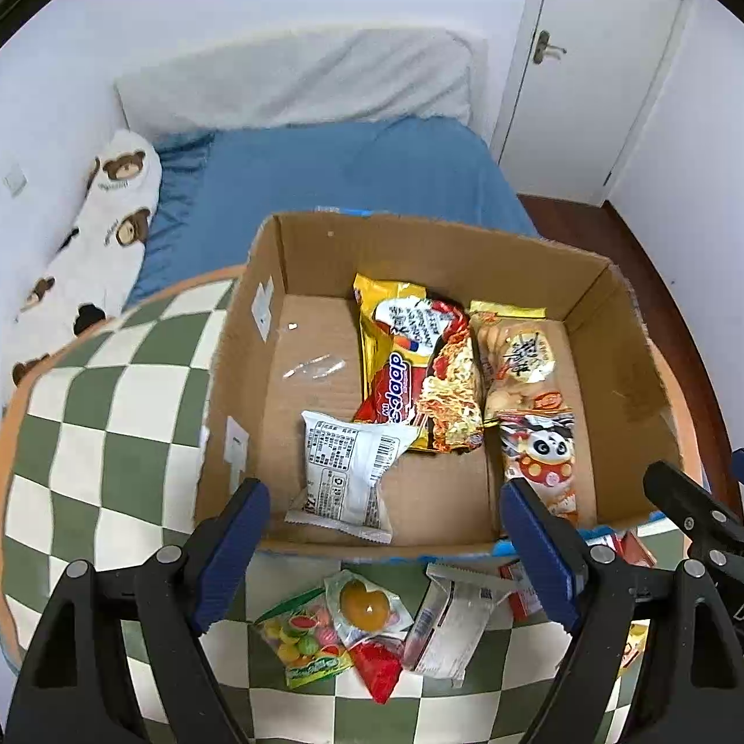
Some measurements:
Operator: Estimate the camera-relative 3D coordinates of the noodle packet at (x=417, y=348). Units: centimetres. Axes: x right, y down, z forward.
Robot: (2.9, -2.9, 29.3)
